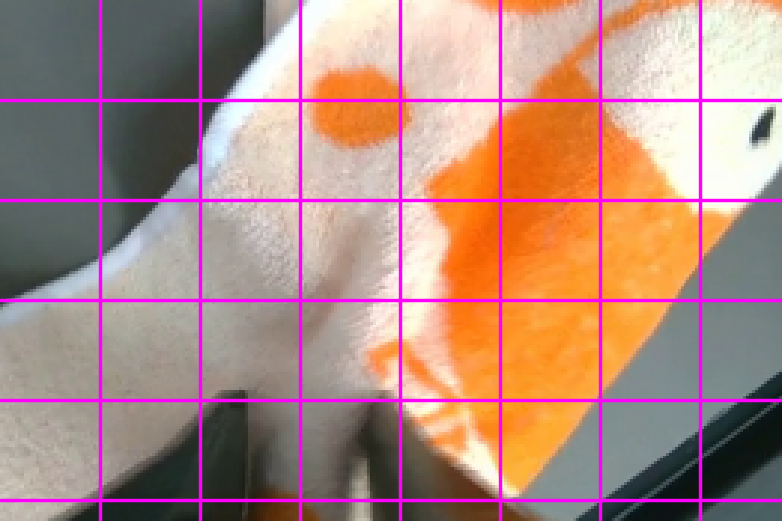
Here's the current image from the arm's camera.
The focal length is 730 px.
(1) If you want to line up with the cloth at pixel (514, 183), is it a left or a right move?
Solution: right
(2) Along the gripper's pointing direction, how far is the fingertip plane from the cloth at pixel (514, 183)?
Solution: 3.7 centimetres
